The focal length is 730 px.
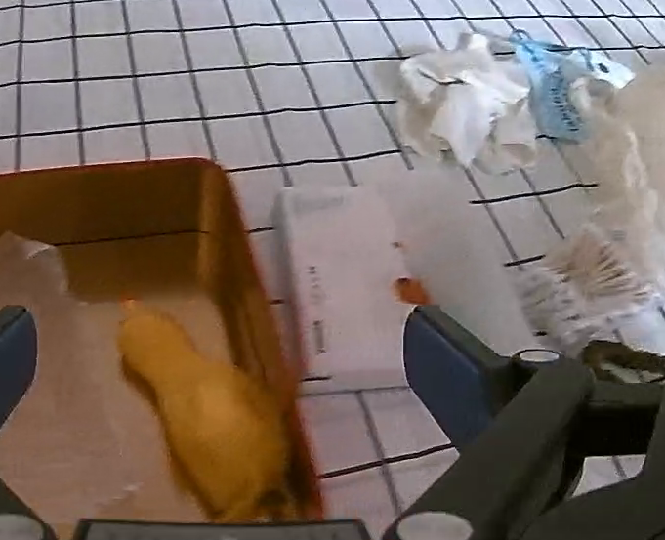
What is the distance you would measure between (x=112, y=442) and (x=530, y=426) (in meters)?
0.25

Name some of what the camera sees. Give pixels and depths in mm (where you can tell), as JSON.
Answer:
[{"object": "blue packet", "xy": [556, 90], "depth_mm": 493}, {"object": "red tin box", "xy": [43, 189], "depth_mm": 314}, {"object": "yellow rubber chicken", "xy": [209, 412], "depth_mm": 275}, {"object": "white booklet", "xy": [347, 275], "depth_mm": 349}, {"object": "crumpled clear plastic sheet", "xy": [33, 275]}]

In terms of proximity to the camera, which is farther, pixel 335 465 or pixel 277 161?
pixel 277 161

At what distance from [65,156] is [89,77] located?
7.3cm

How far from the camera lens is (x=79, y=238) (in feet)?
1.14

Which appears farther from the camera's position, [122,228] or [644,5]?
[644,5]

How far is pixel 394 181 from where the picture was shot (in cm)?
39.9

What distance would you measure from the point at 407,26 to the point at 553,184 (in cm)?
17.5

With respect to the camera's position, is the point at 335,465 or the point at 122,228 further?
the point at 122,228

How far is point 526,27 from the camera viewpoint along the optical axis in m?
0.56

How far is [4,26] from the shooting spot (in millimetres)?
456

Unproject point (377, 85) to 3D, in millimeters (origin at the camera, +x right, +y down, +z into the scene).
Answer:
(31, -122, 480)

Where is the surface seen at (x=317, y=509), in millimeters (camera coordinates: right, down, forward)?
(-3, 82, 242)

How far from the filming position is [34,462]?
11.12 inches

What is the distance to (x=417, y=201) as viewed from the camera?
385 mm

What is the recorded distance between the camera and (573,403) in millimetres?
97

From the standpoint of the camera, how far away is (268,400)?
28.3 cm

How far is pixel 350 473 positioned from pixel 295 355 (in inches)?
2.44
